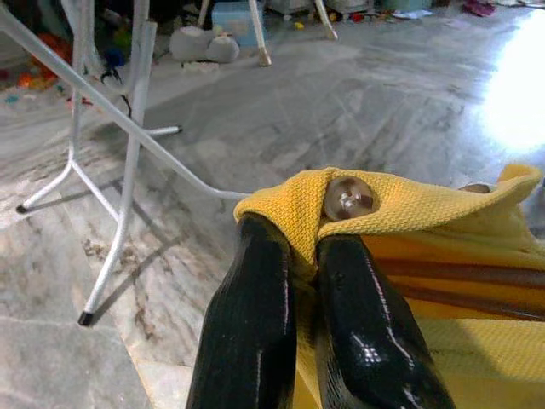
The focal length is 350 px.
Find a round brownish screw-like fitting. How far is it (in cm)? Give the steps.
Location: (349, 196)
Edges: (324, 198), (372, 198)
Size in pixels = 372 − 324 = 48 px
Actual size ≈ 1.2 cm
Distance from the camera = focal length × actual size ÷ size in pixels = 350 × 1.2 ÷ 48 = 8.8 cm
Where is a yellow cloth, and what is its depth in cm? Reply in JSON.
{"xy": [421, 221], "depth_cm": 8.2}
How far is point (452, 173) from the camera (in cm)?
117.4
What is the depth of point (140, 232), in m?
1.003
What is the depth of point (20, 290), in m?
0.879
